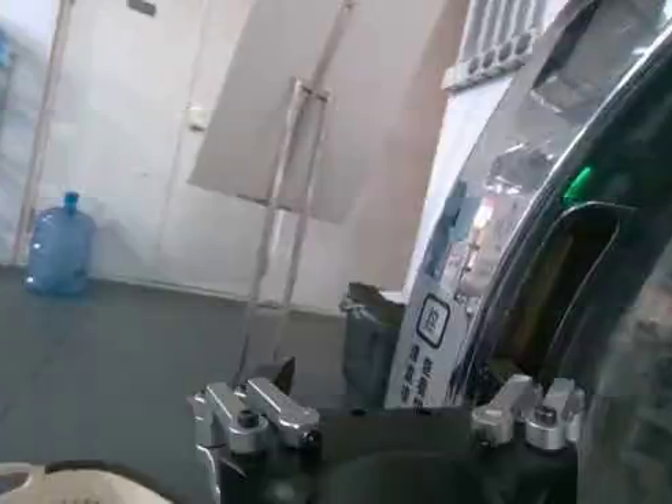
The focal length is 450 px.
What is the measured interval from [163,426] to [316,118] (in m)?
1.050

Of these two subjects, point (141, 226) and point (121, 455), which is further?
point (141, 226)

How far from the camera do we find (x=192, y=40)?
113.56 inches

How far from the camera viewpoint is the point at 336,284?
3249mm

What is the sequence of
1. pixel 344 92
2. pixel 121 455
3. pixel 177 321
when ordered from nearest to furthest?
pixel 121 455
pixel 344 92
pixel 177 321

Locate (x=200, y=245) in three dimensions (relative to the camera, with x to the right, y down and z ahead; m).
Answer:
(-0.943, -0.042, 3.178)

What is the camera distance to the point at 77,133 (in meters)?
2.724

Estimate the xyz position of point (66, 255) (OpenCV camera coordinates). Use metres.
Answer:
(-1.381, 0.018, 2.350)

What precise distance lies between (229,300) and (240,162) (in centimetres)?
203.1

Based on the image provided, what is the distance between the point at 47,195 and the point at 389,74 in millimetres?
2192

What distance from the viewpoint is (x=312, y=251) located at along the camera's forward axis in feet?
10.447

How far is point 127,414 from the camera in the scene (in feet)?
4.171

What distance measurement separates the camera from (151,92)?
9.381 ft

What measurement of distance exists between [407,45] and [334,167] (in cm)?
52.1

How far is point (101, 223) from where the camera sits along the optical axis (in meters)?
2.877

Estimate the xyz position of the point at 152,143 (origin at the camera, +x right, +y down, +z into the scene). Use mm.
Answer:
(-1171, -695, 2925)

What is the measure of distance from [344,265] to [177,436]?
84.13 inches

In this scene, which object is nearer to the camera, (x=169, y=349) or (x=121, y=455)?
(x=121, y=455)

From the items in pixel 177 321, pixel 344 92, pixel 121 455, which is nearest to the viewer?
pixel 121 455

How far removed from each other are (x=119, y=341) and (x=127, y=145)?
1.491 meters

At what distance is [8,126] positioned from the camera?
2558 mm

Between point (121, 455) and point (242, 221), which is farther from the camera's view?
point (242, 221)

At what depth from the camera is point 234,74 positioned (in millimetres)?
1284
